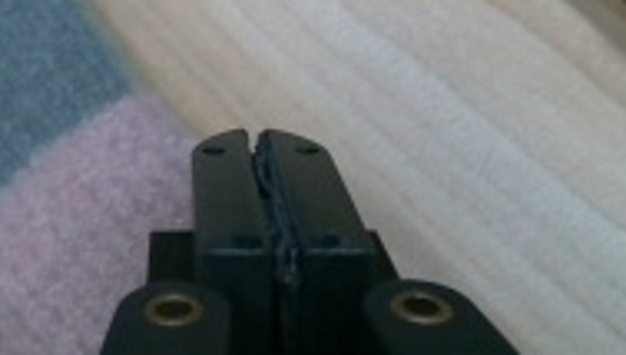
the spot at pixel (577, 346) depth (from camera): 12.9 centimetres
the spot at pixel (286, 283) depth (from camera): 7.9 centimetres
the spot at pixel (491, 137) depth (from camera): 13.5 centimetres
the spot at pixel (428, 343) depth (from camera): 6.7 centimetres
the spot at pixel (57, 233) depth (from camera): 11.2 centimetres
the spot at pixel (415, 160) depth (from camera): 13.2 centimetres
